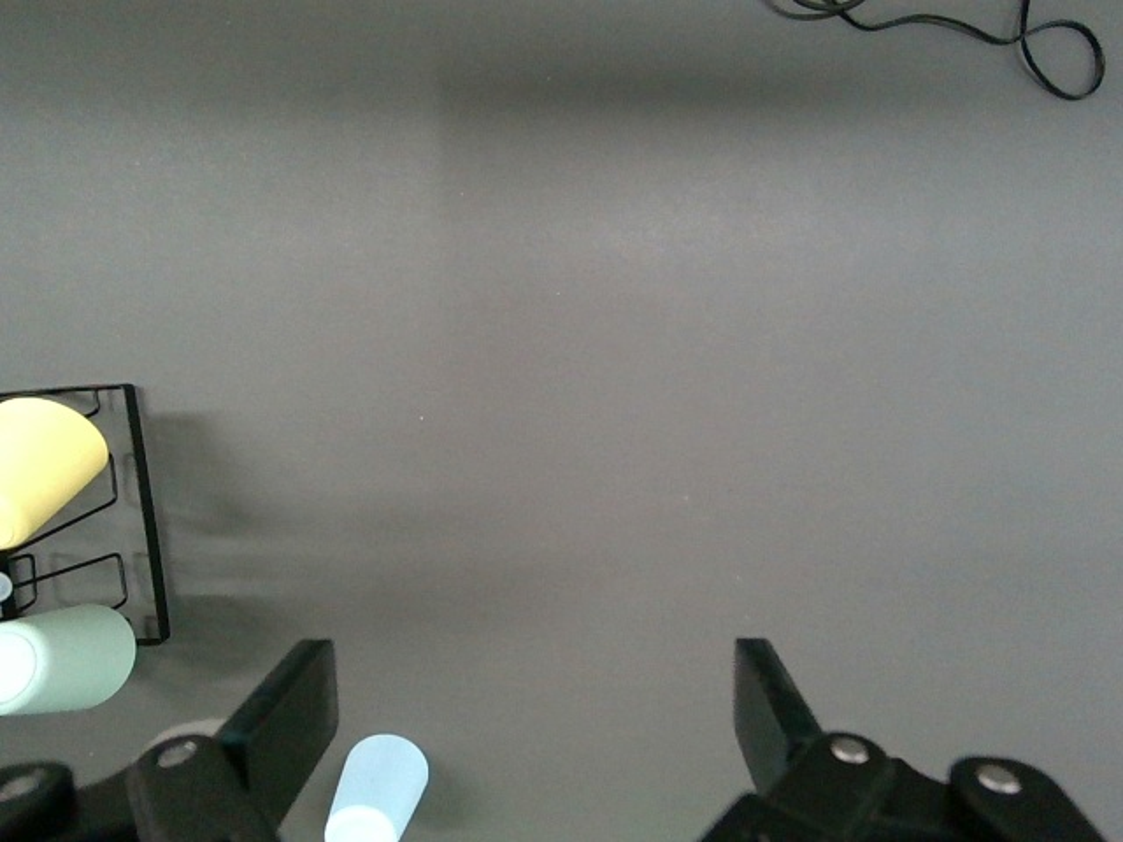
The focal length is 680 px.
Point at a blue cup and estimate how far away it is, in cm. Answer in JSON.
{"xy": [378, 788], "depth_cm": 55.2}
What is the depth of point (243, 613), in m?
0.593
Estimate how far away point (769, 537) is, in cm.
58.6
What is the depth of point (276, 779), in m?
0.123
